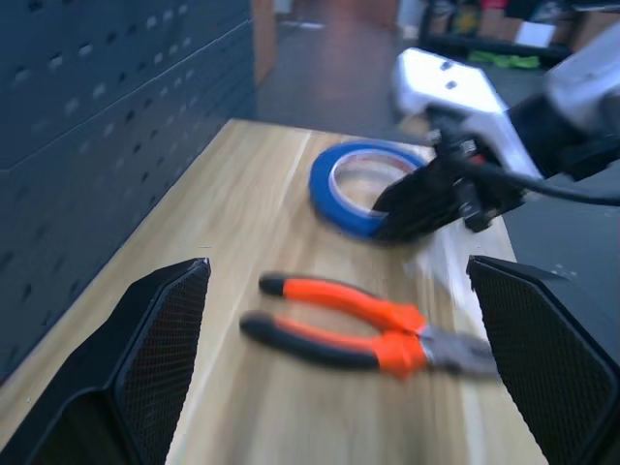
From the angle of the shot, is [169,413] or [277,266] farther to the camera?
[277,266]

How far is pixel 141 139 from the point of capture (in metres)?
0.281

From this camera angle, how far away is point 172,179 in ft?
1.109

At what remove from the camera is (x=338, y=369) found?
21.5 centimetres

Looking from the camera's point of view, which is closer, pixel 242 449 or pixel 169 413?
pixel 169 413

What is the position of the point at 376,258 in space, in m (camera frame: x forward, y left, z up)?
(0.287, -0.050, -0.018)

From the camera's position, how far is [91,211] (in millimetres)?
241

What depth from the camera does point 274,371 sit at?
212 mm

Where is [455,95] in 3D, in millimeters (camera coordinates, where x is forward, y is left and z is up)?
(197, -76, 73)

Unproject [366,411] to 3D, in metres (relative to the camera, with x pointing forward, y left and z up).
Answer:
(0.198, -0.029, -0.092)

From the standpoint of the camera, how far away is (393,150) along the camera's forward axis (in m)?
0.371

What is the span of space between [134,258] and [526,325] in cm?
25.8

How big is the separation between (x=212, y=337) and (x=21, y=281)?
104 mm

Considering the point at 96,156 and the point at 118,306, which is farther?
the point at 96,156

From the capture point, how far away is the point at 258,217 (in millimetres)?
317

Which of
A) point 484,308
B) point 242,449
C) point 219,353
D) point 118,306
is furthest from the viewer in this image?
point 219,353

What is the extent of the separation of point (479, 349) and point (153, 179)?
10.35 inches

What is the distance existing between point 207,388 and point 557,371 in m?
0.176

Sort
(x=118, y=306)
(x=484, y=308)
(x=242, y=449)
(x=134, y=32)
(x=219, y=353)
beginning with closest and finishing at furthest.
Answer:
(x=118, y=306), (x=484, y=308), (x=242, y=449), (x=219, y=353), (x=134, y=32)

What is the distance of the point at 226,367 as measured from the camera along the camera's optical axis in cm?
21.2

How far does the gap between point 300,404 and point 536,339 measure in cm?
15.1

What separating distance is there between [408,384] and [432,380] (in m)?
0.014

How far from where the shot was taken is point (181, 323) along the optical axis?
0.264 feet
